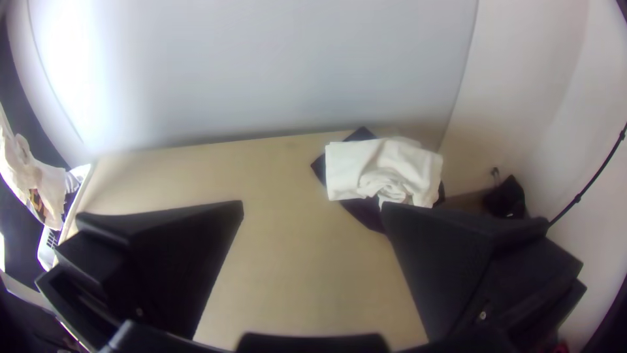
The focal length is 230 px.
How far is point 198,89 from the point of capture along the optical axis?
64.0 centimetres

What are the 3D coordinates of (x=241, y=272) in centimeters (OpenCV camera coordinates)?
(-14.4, 24.2, 38.1)

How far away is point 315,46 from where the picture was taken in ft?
1.891

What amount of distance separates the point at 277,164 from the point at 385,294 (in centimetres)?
40.1

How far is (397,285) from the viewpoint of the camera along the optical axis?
1.123ft

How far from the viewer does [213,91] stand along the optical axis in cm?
65.1

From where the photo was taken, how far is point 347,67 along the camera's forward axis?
0.628 meters

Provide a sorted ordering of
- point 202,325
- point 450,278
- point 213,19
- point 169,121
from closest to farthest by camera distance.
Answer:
point 450,278, point 202,325, point 213,19, point 169,121

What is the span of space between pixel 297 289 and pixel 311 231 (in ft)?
0.416

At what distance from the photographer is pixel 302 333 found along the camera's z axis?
0.966ft

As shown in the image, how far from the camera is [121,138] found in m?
0.744

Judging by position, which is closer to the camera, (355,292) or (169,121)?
(355,292)

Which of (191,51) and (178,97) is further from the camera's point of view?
(178,97)

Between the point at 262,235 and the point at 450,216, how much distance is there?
43.6cm

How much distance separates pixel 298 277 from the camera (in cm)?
37.3

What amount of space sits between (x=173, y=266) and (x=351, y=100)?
703mm

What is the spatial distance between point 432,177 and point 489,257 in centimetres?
39.3

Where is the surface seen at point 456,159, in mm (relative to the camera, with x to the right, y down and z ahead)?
(706, 49, 956)

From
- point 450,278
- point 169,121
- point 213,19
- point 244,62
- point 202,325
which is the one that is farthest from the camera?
point 169,121

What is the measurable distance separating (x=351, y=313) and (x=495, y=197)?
4.866 ft

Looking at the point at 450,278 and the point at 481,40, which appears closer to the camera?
the point at 450,278

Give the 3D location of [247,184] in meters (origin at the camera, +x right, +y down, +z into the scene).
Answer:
(-0.166, 0.086, 0.536)

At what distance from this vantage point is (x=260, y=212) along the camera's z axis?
47.9 cm
